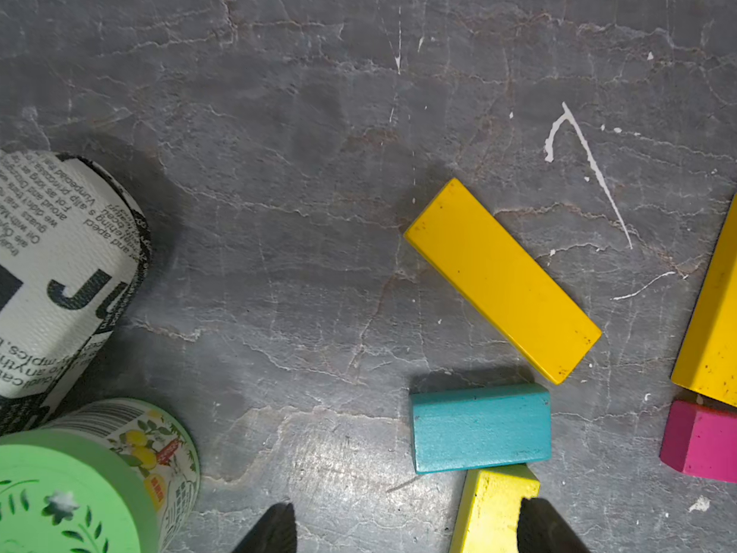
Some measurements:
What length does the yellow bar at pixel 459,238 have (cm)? 9.1 cm
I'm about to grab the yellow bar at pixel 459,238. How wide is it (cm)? 3.0 cm
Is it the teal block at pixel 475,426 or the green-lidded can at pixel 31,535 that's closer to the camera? the green-lidded can
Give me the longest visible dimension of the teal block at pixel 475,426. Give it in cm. 6.0 cm
